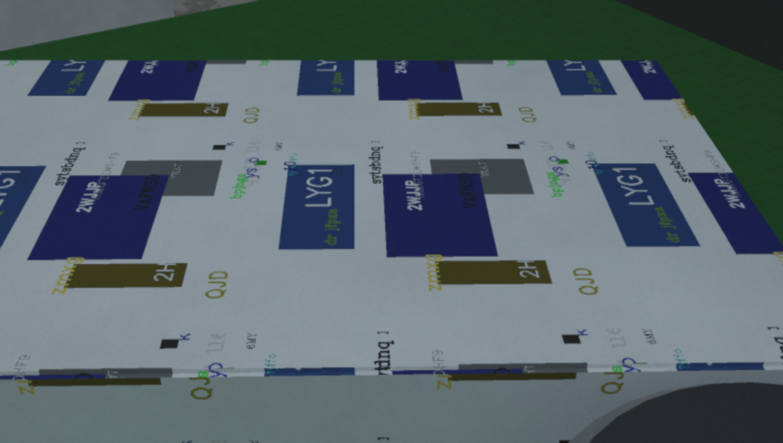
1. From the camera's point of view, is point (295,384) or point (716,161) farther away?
Point (716,161).
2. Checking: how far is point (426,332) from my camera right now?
Approx. 17.0 cm.
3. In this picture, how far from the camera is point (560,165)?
Approx. 22.2 cm.
